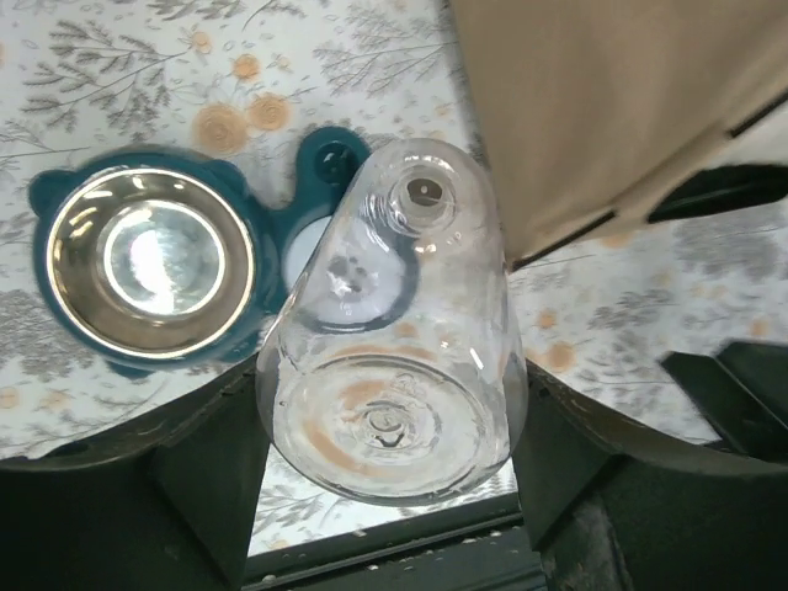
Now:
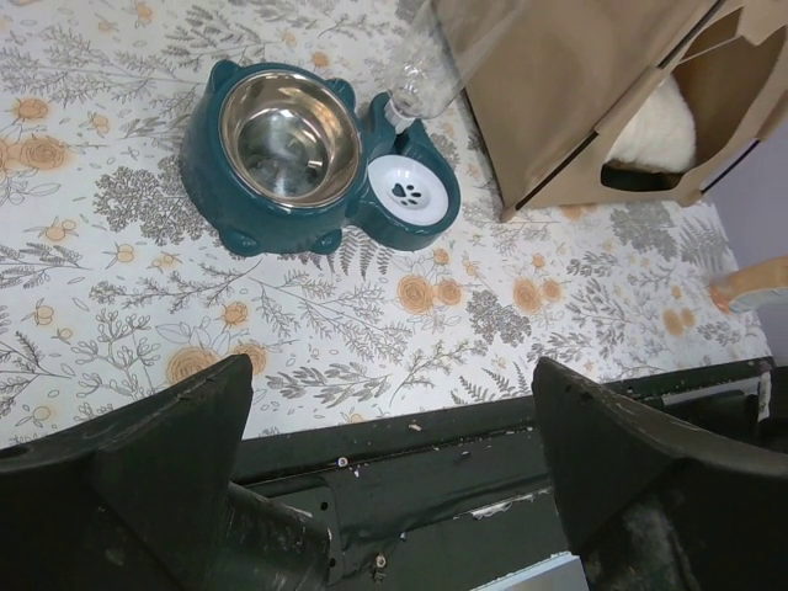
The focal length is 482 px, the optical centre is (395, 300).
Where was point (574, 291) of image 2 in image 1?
[593, 352]
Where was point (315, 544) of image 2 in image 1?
moved
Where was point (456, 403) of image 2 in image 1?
[402, 515]
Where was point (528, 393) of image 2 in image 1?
[501, 492]
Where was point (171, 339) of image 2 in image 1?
hidden
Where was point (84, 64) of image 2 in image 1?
out of view
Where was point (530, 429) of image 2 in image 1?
[496, 533]
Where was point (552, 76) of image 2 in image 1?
[571, 96]
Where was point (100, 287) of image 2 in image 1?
out of view
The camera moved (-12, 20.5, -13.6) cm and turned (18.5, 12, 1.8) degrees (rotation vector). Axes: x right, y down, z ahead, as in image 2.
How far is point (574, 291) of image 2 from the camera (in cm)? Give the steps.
Match in image 1: (593, 352)
Lens distortion: small
Without the rotation = (593, 352) rotated by (-18.5, -12, -1.8) degrees = (498, 508)
Parallax in y = 508 - 291 = 217 px
Pixels from centre = 508 - 300 = 208 px
Depth = (focal length * move down - pixels from centre * move ahead) / parallax = (482 * 20.5 - 208 * (-13.6)) / 217 = (9881 - (-2828.8)) / 217 = 12709.8 / 217 = 58.6 cm
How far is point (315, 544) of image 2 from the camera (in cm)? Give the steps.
Match in image 1: it moved, so can't triangulate
Depth by eye ~ 23.7 cm
